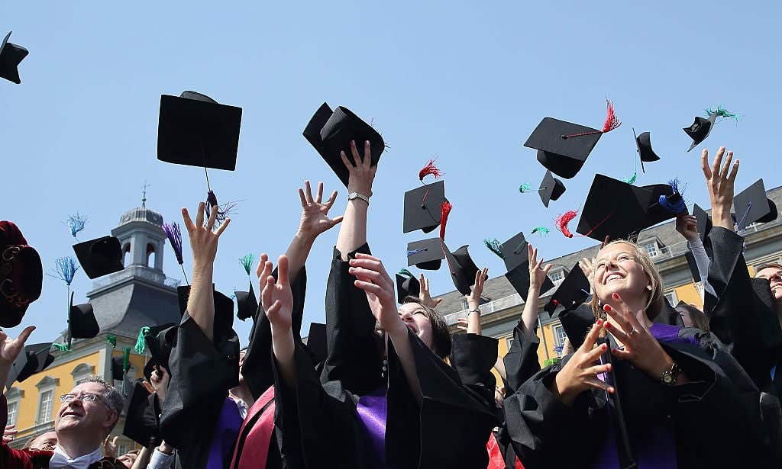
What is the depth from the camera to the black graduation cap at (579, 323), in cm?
373.0
